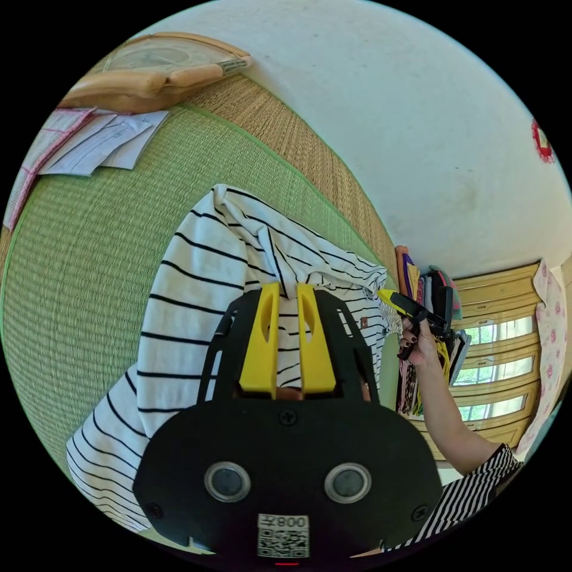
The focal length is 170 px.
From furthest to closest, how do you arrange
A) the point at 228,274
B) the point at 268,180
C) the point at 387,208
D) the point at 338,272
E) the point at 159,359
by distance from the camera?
the point at 387,208 > the point at 338,272 > the point at 268,180 > the point at 228,274 > the point at 159,359

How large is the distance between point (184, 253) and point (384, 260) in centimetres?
92.6

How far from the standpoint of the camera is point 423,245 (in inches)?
42.21

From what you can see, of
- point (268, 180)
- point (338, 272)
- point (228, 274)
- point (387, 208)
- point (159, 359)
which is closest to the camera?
point (159, 359)

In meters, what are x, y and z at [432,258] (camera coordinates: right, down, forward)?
(1.391, -0.311, 1.229)

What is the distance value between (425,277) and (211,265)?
2016mm

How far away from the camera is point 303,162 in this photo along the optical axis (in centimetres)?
36.8

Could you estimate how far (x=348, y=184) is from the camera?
569 mm

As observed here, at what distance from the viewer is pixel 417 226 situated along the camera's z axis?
889mm

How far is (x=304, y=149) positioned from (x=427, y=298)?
1.75 m

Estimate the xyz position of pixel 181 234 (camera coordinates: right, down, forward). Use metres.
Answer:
(-0.112, -0.060, 0.152)

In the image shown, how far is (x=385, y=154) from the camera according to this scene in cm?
49.3

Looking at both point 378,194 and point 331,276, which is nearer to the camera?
point 331,276

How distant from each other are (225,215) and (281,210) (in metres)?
0.13

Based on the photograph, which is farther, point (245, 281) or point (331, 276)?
point (331, 276)

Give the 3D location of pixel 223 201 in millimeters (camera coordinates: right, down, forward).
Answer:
(-82, -115, 188)

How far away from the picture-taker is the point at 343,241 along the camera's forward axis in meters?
0.45

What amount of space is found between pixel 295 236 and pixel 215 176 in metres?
0.16

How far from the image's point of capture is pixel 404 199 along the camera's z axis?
708 millimetres

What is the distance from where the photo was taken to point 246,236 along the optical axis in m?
0.21

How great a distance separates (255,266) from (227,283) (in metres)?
0.06

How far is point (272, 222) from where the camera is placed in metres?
0.24
